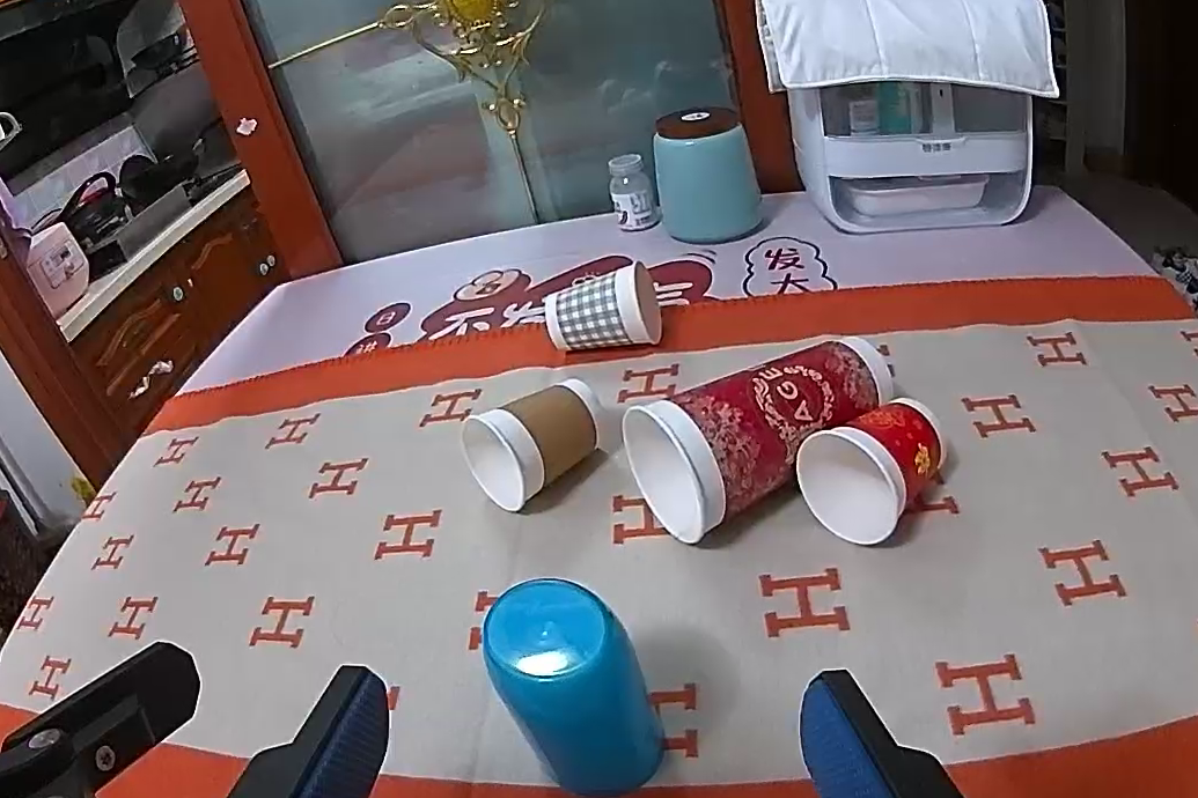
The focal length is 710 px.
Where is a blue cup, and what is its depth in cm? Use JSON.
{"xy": [559, 652], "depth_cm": 27.8}
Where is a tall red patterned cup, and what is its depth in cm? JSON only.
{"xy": [713, 449], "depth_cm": 38.8}
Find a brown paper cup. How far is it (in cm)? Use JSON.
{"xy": [520, 444], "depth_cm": 45.1}
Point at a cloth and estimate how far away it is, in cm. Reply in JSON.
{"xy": [861, 16], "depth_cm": 51.7}
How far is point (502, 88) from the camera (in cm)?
80.9
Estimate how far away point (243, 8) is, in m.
0.705
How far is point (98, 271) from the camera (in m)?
1.481
